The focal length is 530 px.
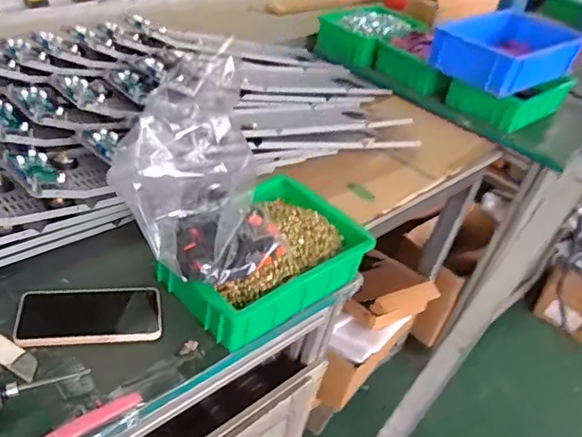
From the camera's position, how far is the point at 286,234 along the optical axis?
65.3 cm

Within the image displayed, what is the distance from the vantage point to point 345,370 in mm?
1066

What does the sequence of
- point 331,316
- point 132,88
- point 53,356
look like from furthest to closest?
point 132,88 > point 331,316 > point 53,356

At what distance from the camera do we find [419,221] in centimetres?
150.1

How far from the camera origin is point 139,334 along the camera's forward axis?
0.571 metres

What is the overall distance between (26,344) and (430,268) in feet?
3.108

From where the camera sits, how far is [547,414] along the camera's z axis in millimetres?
1517

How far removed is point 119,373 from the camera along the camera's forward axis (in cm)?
53.0

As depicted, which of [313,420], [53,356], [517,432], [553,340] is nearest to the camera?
[53,356]

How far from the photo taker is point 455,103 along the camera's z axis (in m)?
1.212

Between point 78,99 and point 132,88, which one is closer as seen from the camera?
point 78,99

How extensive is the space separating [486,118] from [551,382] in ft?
2.851

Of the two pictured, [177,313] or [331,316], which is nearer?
[177,313]

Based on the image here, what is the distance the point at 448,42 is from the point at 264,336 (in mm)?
769

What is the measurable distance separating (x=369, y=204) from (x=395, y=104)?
0.404m

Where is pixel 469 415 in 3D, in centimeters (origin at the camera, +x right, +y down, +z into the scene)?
(49.8, 55.3, 150.9)

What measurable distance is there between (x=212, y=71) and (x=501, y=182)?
1327mm

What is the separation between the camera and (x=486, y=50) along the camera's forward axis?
3.522 ft

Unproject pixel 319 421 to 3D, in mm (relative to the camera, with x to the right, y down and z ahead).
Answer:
(63, 466, 1197)

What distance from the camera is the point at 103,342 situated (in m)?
0.555

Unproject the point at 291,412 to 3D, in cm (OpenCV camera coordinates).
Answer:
(0.0, 28.4, 76.0)

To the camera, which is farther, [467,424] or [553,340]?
[553,340]

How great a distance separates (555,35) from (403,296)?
67.1cm
